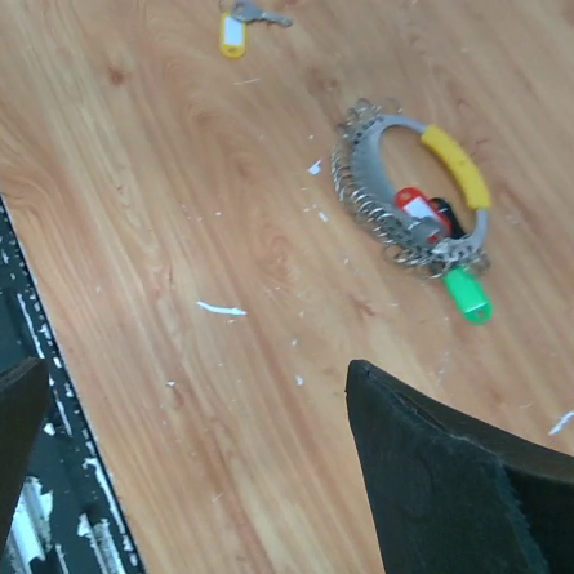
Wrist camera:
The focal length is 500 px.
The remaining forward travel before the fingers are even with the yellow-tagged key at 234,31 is 36.7cm.
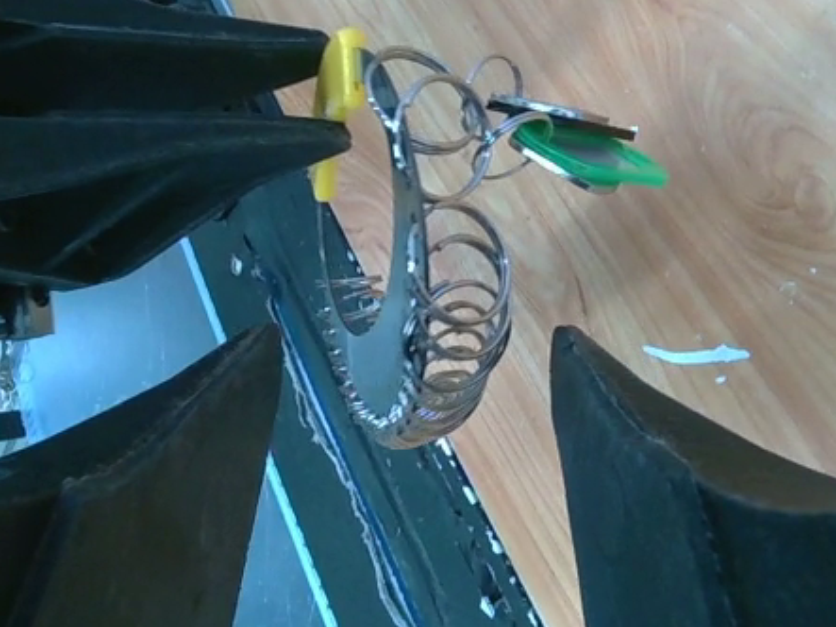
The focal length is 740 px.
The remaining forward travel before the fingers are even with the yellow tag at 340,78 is 5.0cm.
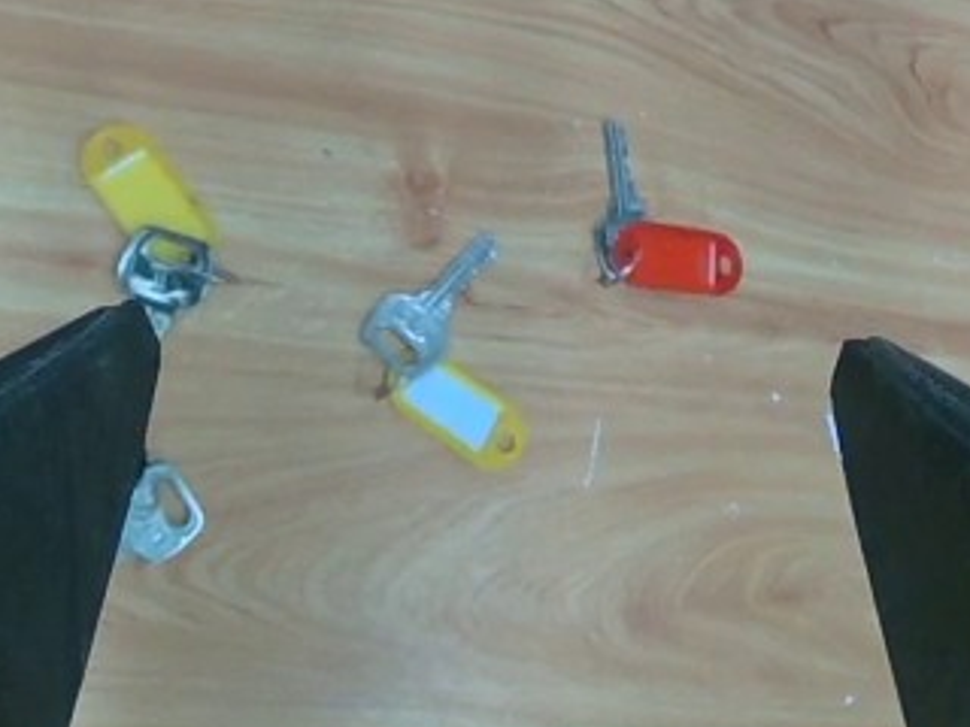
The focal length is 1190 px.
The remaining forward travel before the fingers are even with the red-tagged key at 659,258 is 15.6cm.
